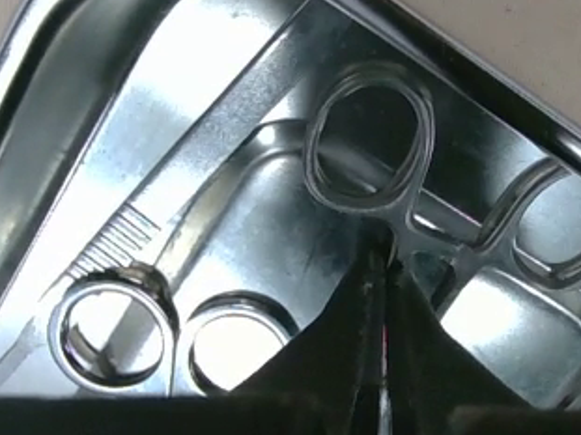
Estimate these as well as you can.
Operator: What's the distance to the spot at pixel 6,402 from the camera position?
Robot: 0.037 meters
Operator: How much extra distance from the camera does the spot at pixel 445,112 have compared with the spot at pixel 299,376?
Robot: 0.048 meters
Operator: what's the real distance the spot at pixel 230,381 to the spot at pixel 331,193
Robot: 0.050 meters
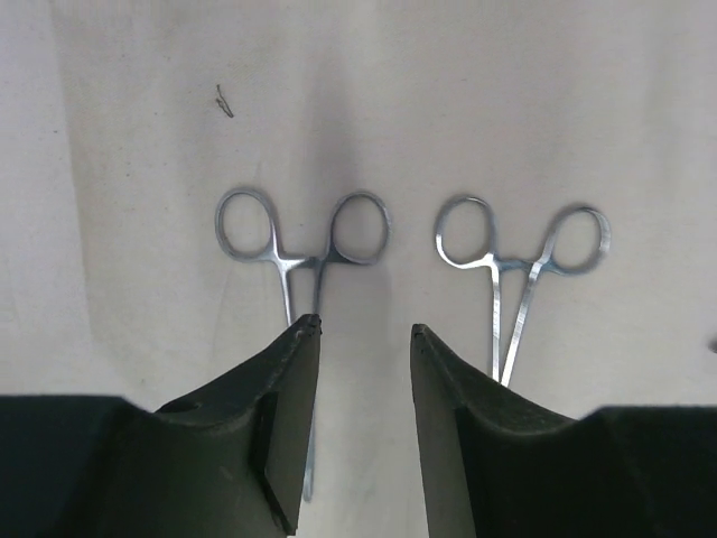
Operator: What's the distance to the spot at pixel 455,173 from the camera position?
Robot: 0.167 meters
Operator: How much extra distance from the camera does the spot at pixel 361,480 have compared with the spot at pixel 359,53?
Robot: 0.042 meters
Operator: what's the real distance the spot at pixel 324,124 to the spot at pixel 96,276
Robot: 0.110 meters
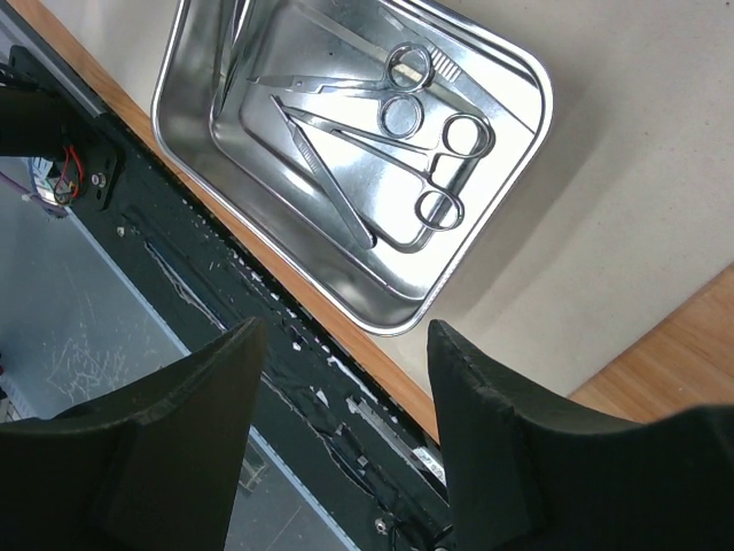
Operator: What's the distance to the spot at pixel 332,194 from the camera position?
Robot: 0.298 meters
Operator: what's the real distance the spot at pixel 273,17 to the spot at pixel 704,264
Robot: 0.289 meters
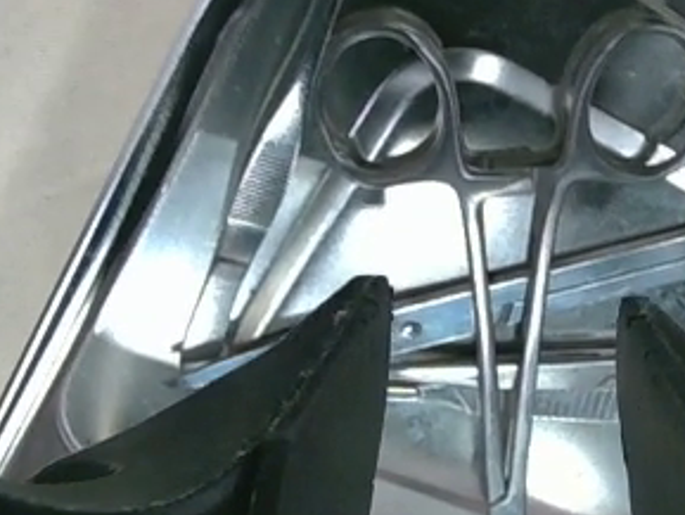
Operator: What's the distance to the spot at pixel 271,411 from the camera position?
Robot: 0.096 meters
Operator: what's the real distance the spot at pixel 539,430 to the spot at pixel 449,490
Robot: 0.025 meters
